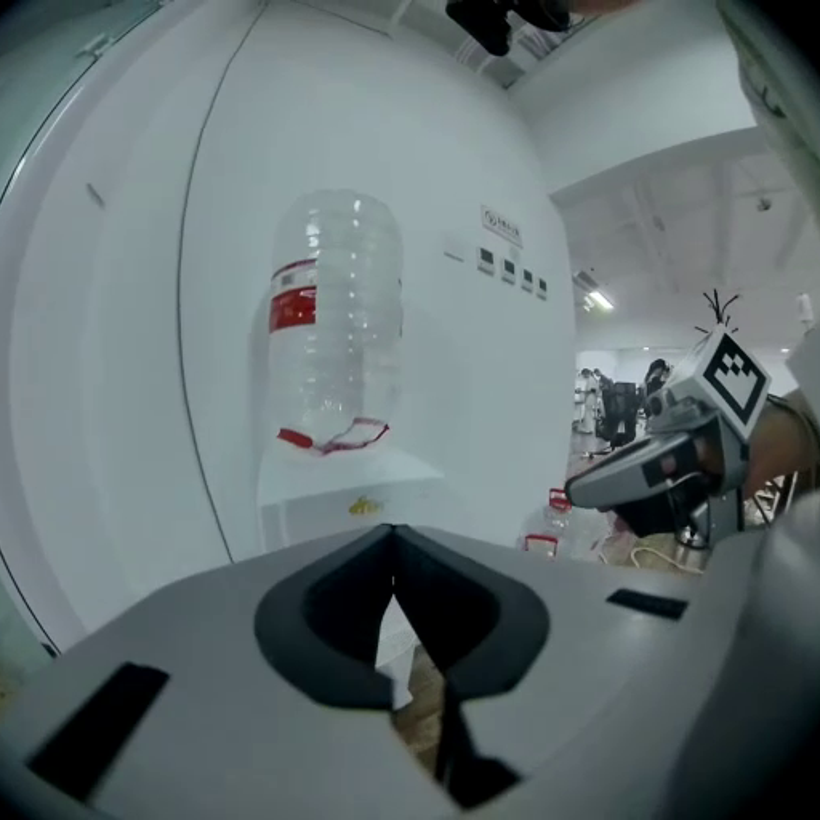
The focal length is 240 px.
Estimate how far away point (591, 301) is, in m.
3.86
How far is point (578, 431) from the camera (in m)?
4.86
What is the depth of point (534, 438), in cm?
99.8
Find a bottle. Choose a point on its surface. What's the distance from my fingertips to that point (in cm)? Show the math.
Where the fingertips would meet: pixel (400, 520), depth: about 11.0 cm
Bottle: pixel (335, 289), depth: about 32.8 cm
Forward = object depth - fingertip depth = 32.8 - 11.0 = 21.8 cm
Right of the fingertips: about -7.9 cm
Down from the fingertips: about -23.1 cm
Total distance = sqrt(forward^2 + right^2 + down^2) = sqrt(21.8^2 + (-7.9)^2 + (-23.1)^2) = 32.7 cm
